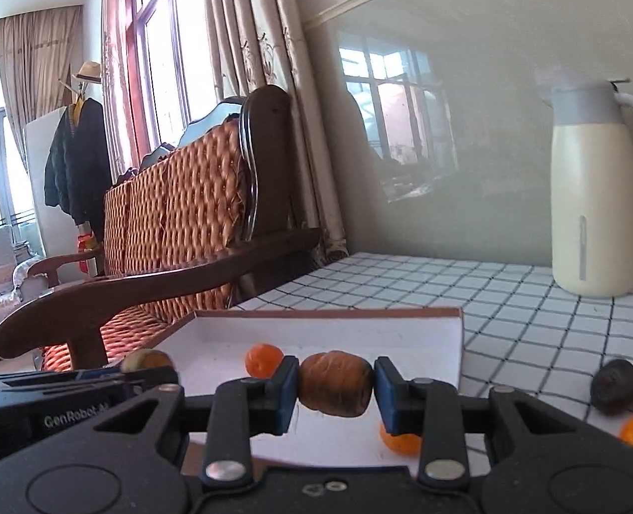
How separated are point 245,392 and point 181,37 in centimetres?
179.5

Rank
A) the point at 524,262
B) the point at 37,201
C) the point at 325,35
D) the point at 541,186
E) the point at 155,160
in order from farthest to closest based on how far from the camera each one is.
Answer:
the point at 37,201, the point at 155,160, the point at 325,35, the point at 524,262, the point at 541,186

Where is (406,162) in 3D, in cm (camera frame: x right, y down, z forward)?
(17.4, -18.6, 69.6)

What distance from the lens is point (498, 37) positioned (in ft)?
1.591

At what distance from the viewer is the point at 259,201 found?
2.525 feet

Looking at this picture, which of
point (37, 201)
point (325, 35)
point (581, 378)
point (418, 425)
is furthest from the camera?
point (37, 201)

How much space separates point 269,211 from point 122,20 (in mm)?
1960

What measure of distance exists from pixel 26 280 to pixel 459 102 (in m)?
2.444

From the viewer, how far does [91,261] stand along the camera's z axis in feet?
7.095

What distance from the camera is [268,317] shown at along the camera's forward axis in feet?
1.405

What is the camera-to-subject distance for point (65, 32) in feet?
8.688

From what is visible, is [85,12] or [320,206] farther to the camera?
[85,12]

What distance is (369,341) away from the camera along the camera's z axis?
1.242ft

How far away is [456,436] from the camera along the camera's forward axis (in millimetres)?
64

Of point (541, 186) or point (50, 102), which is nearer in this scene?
point (541, 186)

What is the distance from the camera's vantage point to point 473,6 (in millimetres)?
494

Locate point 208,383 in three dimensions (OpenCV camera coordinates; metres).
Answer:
(-0.117, 0.133, 0.370)

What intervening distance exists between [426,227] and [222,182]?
45.6 cm

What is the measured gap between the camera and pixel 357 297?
0.545 metres

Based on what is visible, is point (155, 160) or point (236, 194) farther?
point (155, 160)

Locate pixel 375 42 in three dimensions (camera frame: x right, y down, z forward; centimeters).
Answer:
(11.3, -43.7, 66.0)

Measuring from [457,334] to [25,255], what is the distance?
3.308 meters

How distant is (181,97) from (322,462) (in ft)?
5.460
